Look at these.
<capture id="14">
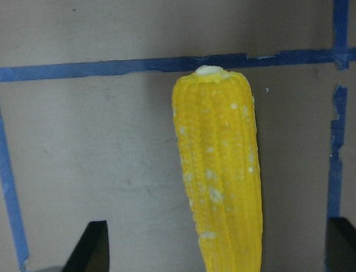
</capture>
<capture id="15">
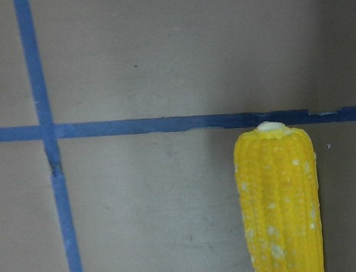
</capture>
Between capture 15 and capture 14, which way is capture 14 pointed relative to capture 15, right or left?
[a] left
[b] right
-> b
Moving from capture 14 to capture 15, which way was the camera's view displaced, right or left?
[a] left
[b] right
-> a
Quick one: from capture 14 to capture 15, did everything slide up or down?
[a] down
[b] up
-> a
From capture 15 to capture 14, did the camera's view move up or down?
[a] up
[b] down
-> b
